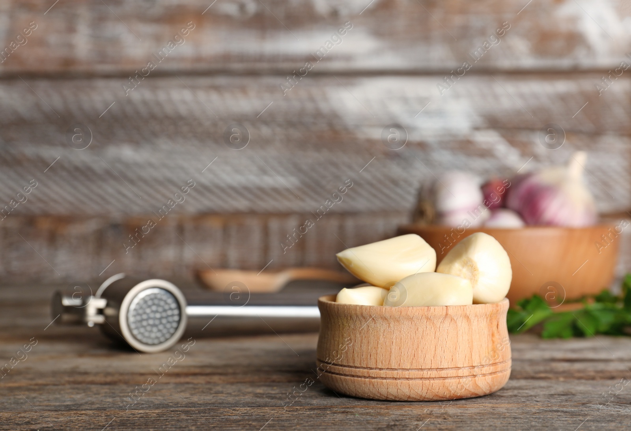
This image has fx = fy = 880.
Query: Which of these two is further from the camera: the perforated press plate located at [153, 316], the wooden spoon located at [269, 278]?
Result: wooden spoon
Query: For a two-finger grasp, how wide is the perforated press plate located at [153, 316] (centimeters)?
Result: 2.9
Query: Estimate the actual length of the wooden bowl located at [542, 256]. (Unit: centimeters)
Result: 12.6
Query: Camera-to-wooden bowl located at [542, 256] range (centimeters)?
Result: 50.7
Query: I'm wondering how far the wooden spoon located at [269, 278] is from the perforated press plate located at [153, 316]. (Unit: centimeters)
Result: 14.6
